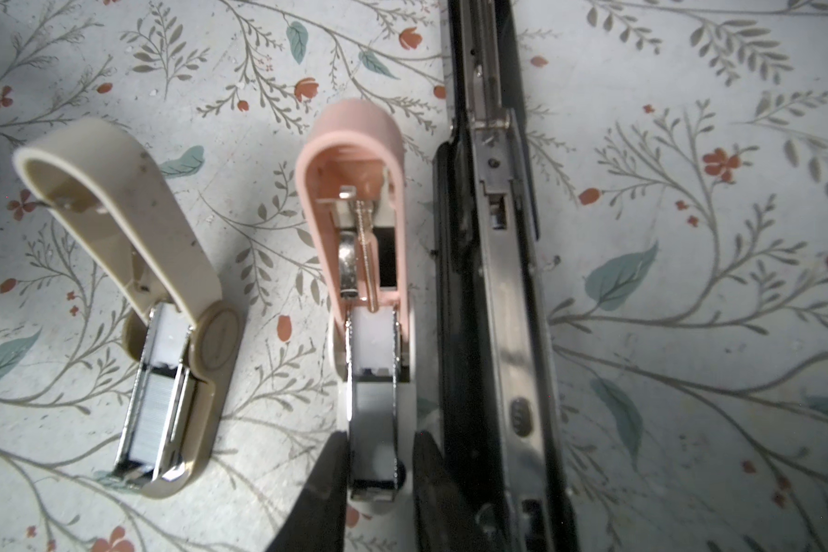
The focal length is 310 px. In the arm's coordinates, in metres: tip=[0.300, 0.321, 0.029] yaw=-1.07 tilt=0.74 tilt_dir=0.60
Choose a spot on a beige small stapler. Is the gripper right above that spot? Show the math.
Beige small stapler: pixel (88, 169)
Where the gripper would land: (379, 448)
Error right in the image ~ -0.055 m
Error up in the image ~ 0.060 m
Image right, in the arm's axes = (cos(yaw), sin(yaw)) = (cos(-1.07), sin(-1.07)) = (0.480, -0.877)
Image up, in the arm's axes = (-sin(yaw), cos(yaw)) = (0.877, 0.480)
Move = error right * image right + error up * image up = -0.055 * (0.480, -0.877) + 0.060 * (0.877, 0.480) = (0.026, 0.077) m
Goal = tip + move = (0.300, 0.321) + (0.026, 0.077) = (0.326, 0.398) m
Distance to move = sqrt(0.026**2 + 0.077**2) = 0.081 m
Lined up (within 0.02 m)? 0.081 >= 0.02, so no
